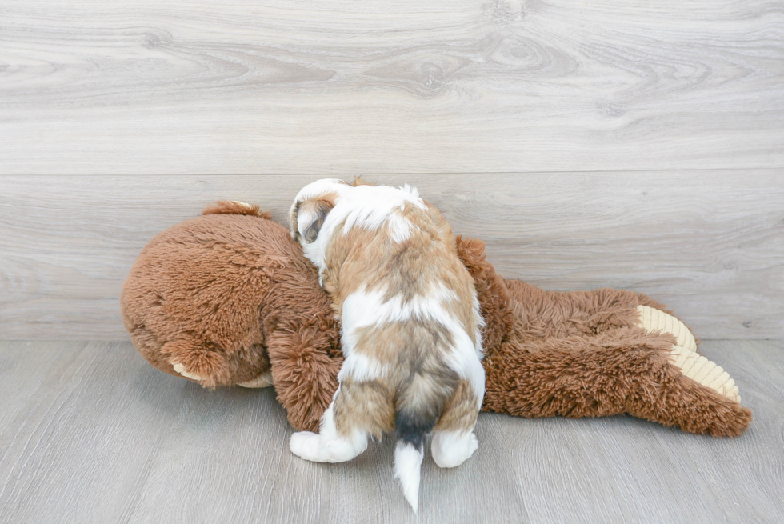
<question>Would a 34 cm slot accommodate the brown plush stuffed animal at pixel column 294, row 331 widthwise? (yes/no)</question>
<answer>yes</answer>
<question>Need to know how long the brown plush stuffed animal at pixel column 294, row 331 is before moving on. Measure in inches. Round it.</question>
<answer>around 27 in</answer>
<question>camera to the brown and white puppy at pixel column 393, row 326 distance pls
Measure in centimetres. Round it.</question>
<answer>Looks like 70 cm.</answer>
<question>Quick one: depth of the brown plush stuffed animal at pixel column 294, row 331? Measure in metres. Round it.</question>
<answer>0.80 m.</answer>
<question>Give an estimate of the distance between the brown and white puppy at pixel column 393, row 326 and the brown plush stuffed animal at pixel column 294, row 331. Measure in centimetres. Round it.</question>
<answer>The distance is about 15 cm.</answer>
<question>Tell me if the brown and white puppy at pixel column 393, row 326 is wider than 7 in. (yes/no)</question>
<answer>no</answer>
